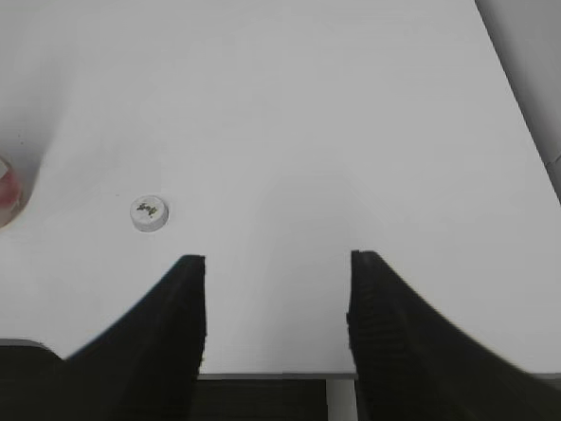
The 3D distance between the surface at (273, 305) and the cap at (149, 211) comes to 5.1 inches.
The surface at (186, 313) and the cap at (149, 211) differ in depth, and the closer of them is the surface at (186, 313).
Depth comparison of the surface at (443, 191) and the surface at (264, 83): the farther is the surface at (264, 83).
